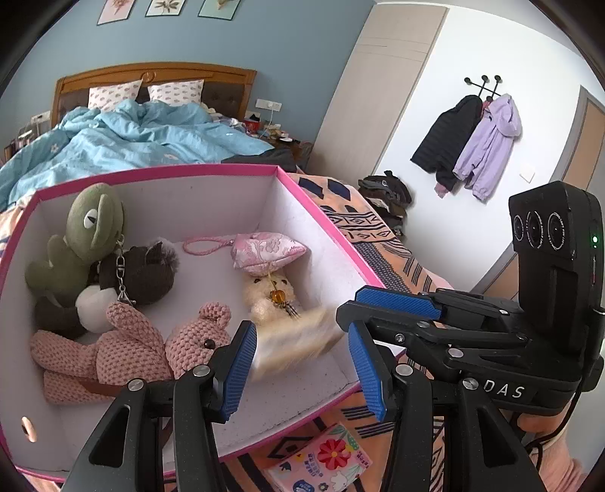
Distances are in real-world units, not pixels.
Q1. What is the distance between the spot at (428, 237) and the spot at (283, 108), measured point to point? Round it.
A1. 1.7 m

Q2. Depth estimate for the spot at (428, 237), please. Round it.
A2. 1.4 m

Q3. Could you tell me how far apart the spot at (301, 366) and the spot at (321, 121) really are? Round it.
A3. 2.5 m

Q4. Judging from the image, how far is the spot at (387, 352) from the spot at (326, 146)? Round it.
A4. 2.4 m

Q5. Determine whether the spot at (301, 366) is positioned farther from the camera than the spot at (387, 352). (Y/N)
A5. Y

